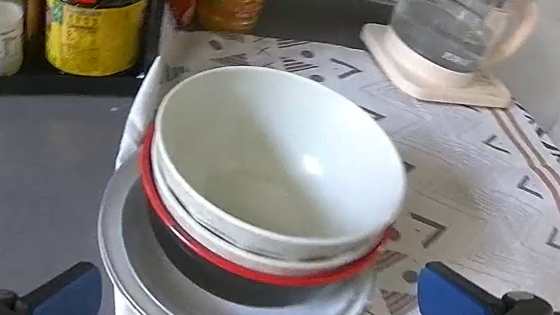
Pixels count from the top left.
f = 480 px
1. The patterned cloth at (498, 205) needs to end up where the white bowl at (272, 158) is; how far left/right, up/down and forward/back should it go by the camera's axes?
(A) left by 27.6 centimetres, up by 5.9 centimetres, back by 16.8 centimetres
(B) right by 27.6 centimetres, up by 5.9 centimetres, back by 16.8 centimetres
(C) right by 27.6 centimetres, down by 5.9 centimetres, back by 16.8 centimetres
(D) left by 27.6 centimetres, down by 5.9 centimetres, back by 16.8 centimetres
A
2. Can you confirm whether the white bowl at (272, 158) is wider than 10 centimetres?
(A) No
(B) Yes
B
